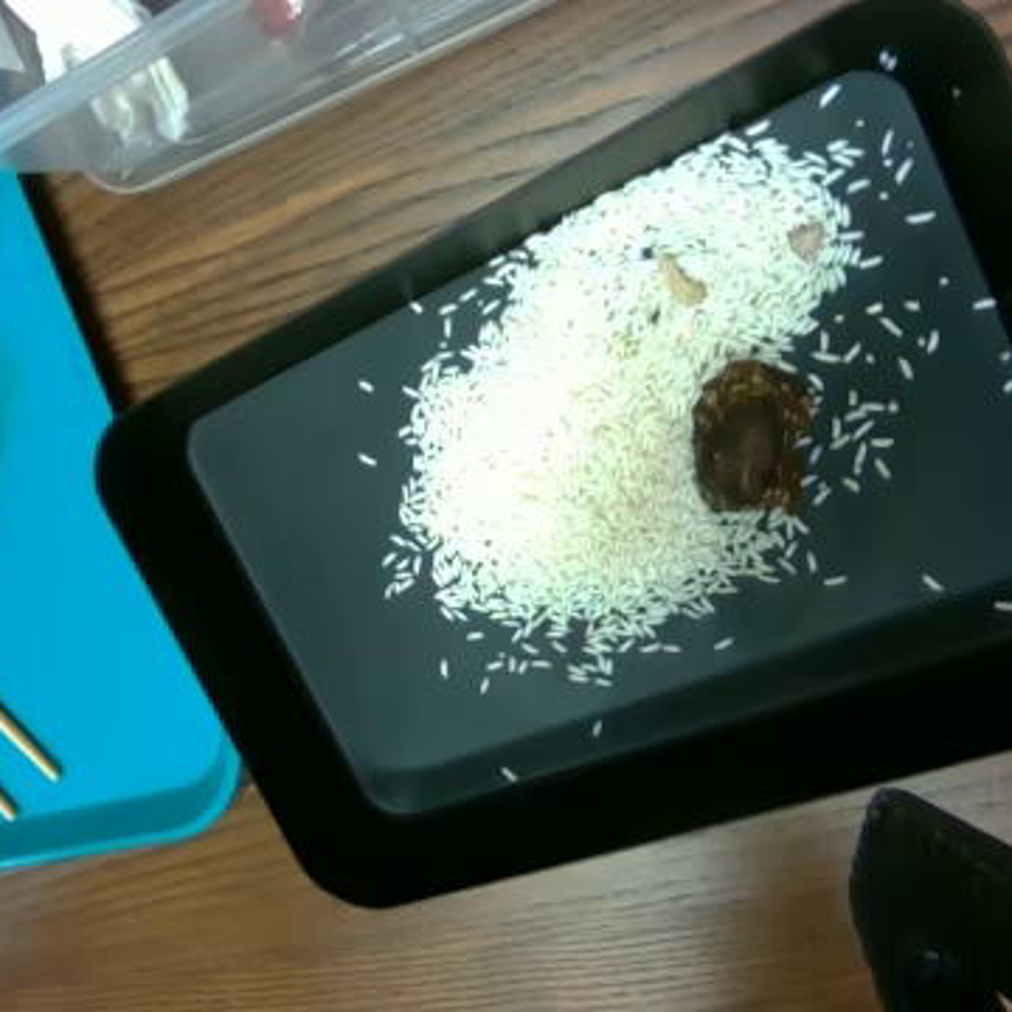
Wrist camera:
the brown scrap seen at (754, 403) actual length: 4.3 centimetres
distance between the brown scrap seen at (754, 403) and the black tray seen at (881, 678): 9.4 centimetres
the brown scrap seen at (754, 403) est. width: 3.0 centimetres
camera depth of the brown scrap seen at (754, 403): 26.2 centimetres
